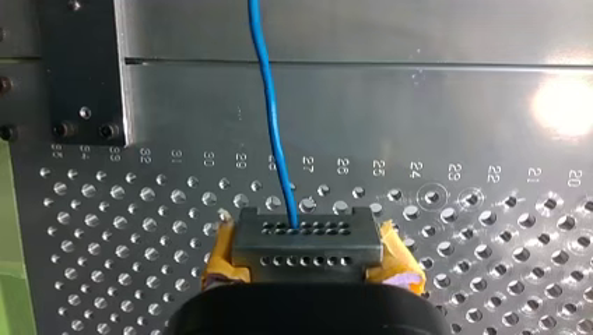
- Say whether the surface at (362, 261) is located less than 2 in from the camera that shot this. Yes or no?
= No
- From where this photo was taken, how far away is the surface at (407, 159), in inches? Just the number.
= 9.1
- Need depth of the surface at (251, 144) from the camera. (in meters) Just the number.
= 0.243
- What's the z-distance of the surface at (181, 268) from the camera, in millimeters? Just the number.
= 271
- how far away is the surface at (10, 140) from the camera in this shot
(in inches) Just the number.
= 10.4
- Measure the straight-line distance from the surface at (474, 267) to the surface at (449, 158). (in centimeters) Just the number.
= 6.5
